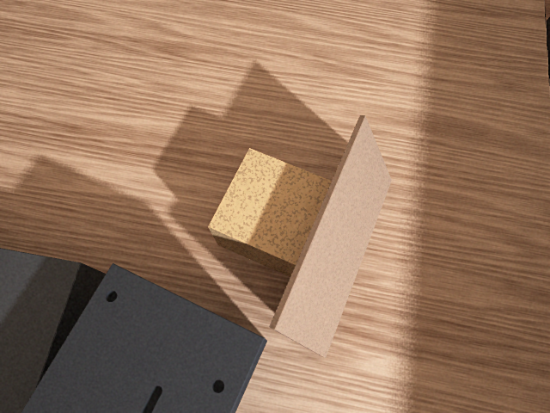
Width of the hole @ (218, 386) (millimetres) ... 6 millimeters
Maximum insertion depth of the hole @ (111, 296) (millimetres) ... 7 millimeters
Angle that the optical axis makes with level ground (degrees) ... 70°
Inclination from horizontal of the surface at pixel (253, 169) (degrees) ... 0°
